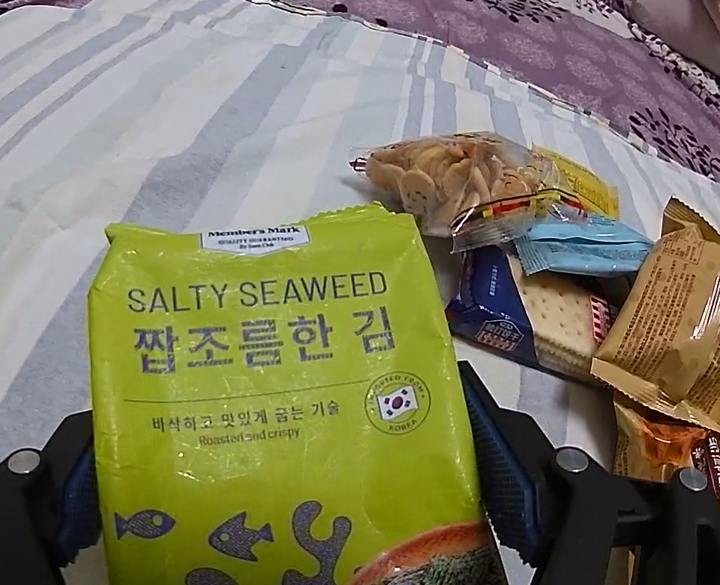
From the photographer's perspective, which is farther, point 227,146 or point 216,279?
point 227,146

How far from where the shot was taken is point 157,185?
8.25 inches

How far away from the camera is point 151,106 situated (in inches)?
10.03

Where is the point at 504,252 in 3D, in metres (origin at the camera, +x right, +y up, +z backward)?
(0.068, 0.017, -0.206)

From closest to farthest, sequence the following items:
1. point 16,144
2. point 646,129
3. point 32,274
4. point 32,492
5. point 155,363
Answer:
point 32,492
point 155,363
point 32,274
point 16,144
point 646,129

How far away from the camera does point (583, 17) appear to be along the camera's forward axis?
806mm

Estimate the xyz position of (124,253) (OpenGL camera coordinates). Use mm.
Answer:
(-53, 8, -94)

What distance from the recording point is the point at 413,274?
0.375 ft

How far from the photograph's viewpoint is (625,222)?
286 mm

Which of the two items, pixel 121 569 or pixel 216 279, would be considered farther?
pixel 216 279

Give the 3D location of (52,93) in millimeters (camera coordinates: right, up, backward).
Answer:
(-212, 137, -245)

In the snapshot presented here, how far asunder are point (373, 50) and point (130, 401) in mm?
489

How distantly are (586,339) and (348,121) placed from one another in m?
0.198

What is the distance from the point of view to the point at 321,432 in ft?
0.306

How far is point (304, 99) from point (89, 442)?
0.272 m

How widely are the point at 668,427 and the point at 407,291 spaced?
148 mm

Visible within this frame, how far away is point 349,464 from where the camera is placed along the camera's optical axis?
0.299 feet

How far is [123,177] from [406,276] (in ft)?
0.557

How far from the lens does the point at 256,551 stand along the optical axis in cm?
7.9

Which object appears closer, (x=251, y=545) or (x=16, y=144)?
(x=251, y=545)

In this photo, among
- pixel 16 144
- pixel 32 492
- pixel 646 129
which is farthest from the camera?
pixel 646 129

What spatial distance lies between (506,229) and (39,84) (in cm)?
32.6

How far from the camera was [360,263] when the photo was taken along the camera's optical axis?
0.112m
